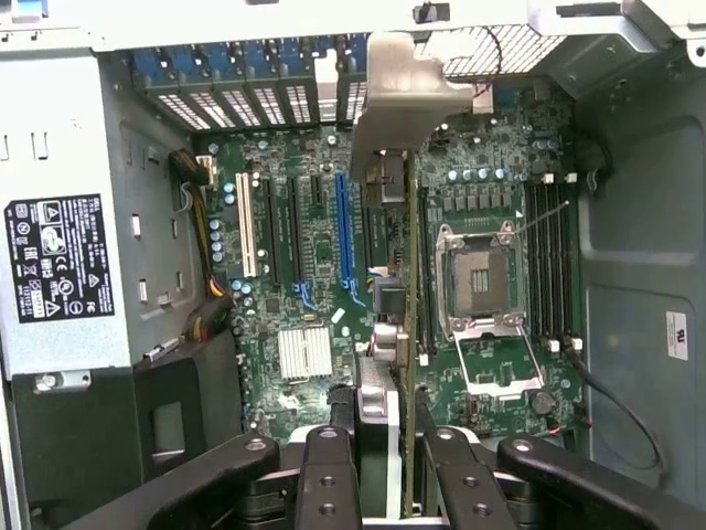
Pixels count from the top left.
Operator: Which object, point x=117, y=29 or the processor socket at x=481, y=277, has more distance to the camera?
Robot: The processor socket at x=481, y=277 is deeper.
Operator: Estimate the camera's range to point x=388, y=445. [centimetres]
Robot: Approximately 11.9 cm.
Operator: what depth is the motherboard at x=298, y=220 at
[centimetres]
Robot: The camera is 37.0 cm from the motherboard at x=298, y=220.
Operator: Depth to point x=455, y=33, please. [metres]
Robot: That's 0.256 m.
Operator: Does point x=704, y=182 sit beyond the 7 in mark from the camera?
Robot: yes
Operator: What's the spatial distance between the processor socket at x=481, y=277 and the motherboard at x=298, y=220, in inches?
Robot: I get 6.6 in.
